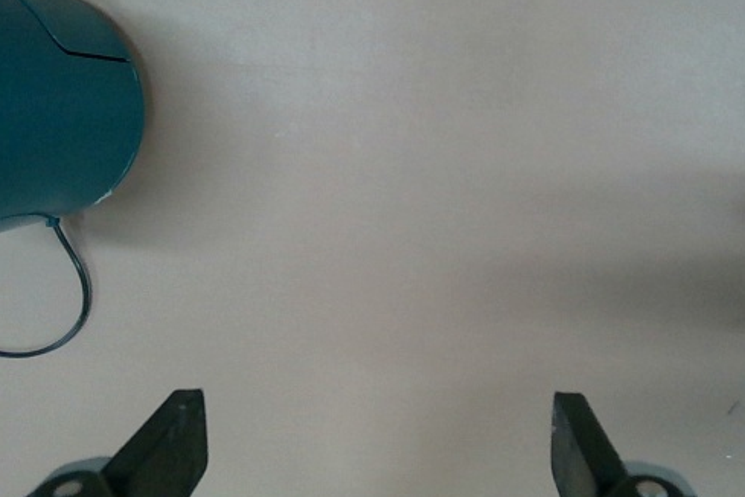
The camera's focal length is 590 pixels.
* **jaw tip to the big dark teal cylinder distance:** 42 centimetres.
